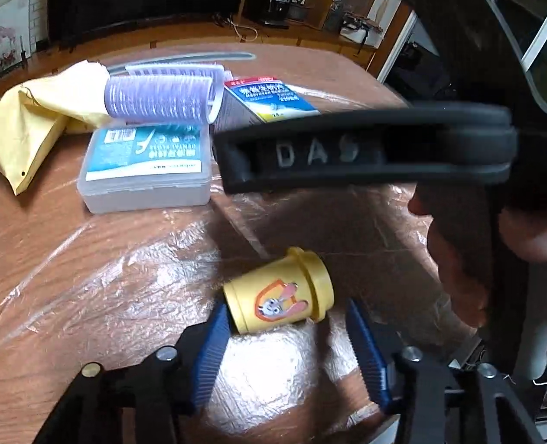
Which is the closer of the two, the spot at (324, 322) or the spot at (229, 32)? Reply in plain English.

Closer: the spot at (324, 322)

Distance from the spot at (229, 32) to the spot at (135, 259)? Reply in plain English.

That's roughly 1.748 metres.

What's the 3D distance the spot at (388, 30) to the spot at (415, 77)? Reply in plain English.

roughly 0.979 metres

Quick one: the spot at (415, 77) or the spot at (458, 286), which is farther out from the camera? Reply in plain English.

That's the spot at (415, 77).

